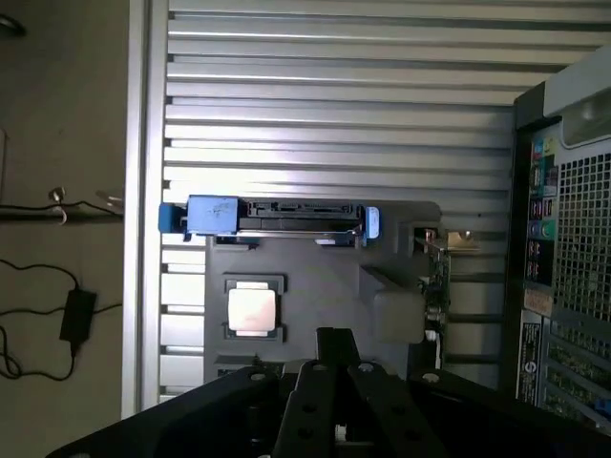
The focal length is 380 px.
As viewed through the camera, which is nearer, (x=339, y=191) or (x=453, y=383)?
(x=453, y=383)

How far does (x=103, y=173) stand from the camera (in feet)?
3.92

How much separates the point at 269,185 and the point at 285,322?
130 mm

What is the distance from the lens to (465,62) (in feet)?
1.15

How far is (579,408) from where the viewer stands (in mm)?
286

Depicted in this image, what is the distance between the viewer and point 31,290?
121.8 cm

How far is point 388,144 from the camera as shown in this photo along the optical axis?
35.4 centimetres

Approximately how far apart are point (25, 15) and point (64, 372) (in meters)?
1.16

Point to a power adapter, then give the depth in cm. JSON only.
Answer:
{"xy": [76, 316], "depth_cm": 120.4}

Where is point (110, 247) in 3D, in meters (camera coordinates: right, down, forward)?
(-0.628, 0.046, 1.207)

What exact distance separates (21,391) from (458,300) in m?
1.47

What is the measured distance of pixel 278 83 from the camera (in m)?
0.36

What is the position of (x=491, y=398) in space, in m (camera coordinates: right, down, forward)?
(0.047, 0.041, 0.093)

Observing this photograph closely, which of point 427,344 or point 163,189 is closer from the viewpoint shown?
point 427,344

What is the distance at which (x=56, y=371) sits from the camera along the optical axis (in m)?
1.23

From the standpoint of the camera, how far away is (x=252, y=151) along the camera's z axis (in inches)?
14.05

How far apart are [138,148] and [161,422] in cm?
32.7

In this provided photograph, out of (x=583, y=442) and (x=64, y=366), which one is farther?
(x=64, y=366)
